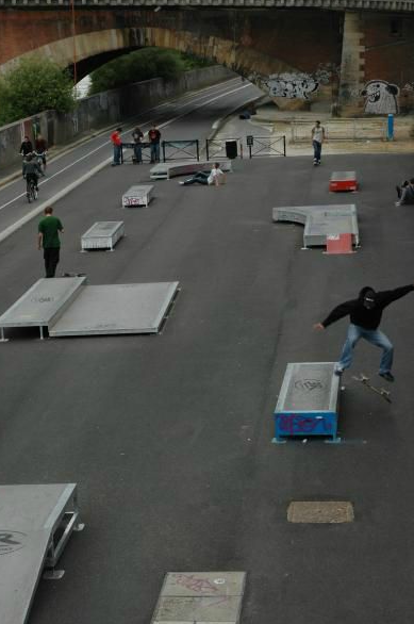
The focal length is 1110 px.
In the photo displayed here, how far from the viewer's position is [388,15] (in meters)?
58.7

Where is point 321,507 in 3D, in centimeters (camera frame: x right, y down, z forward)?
(137, 233, 1336)

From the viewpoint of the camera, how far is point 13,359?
20.1m

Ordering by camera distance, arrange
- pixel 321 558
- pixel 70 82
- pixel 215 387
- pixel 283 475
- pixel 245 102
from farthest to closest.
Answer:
pixel 245 102 > pixel 70 82 > pixel 215 387 > pixel 283 475 > pixel 321 558

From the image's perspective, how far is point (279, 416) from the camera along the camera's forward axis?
15329 mm

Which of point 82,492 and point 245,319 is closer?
point 82,492

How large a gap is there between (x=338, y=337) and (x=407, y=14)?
42.2 m

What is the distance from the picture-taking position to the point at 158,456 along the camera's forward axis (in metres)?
15.2

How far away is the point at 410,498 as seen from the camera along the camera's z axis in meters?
13.4

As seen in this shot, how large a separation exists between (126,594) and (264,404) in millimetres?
5840

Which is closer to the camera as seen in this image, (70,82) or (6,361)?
(6,361)

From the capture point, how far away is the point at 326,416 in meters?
15.2

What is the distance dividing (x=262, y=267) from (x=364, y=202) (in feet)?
30.5

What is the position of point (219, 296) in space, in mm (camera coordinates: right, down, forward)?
(273, -330, 23851)

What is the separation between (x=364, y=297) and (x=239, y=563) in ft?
17.2

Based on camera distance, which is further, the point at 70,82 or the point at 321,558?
the point at 70,82

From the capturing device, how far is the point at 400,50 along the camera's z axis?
5907 centimetres

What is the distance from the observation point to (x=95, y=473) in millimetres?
14740

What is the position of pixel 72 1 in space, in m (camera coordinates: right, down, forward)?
(-7.66, -17.72, 63.26)

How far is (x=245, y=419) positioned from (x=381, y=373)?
85.1 inches

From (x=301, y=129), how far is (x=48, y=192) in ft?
64.1

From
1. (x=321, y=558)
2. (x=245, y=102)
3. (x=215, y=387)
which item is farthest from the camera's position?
(x=245, y=102)

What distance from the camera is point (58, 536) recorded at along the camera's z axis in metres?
12.6
